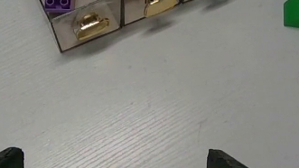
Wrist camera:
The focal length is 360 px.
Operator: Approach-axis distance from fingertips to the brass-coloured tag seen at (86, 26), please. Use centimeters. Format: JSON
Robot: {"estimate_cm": 23}
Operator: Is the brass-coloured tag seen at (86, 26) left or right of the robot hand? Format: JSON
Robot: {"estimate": "left"}
